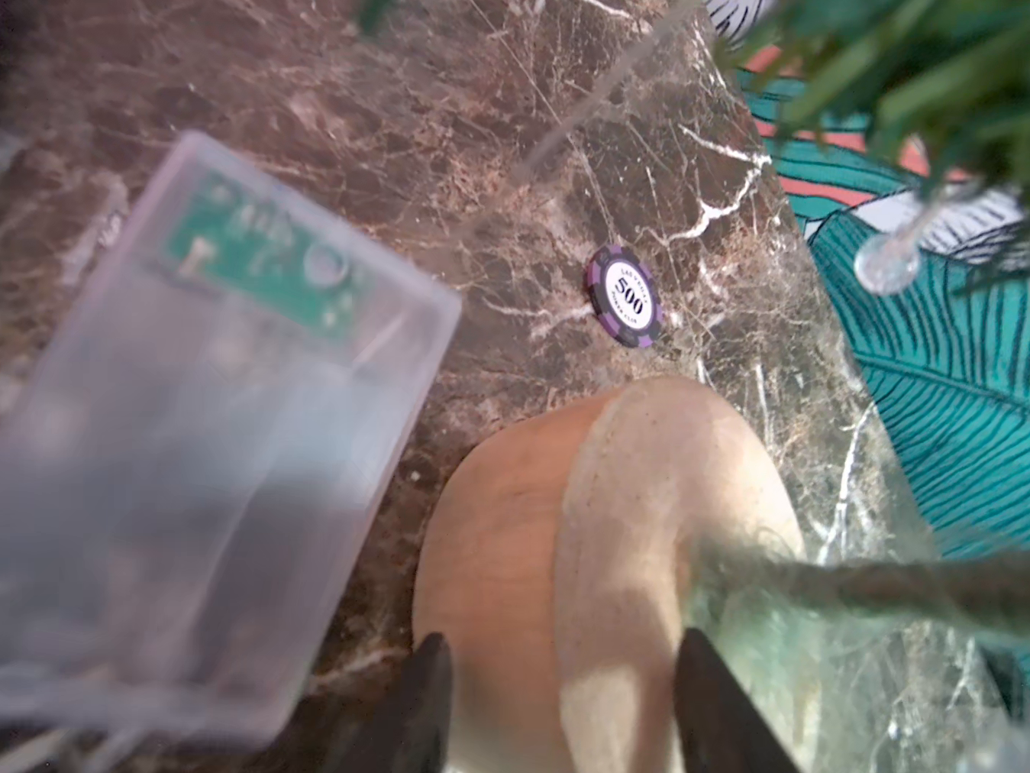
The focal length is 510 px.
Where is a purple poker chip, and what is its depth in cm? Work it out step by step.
Location: (624, 306)
Edge pixels: (604, 246), (644, 348)
Apparent span = sqrt((644 - 604)**2 + (348 - 246)**2) = 110 px
Actual span ~ 4.0 cm
Depth = focal length * actual span / apparent span = 510 * 4.0 / 110 = 18.5 cm
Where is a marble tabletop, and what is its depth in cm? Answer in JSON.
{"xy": [314, 81], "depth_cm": 13.9}
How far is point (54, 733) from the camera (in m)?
0.08
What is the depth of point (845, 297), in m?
0.42
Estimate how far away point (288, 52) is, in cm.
13.6
